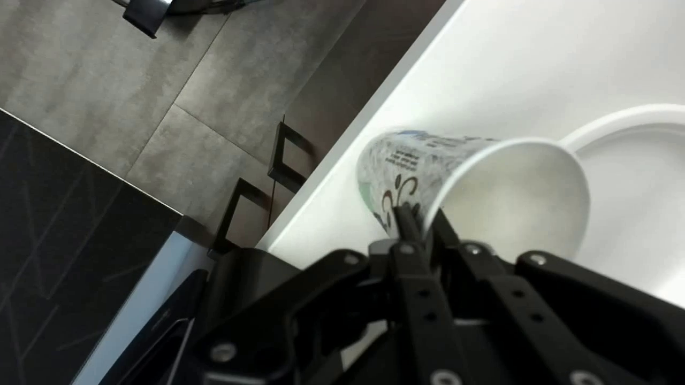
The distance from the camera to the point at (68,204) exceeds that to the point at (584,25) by 84.4 cm.
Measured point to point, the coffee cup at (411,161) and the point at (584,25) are 16.5 cm apart.
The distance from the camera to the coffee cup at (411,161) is 19.3 cm.
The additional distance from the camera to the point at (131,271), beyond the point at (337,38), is 15.7 cm.
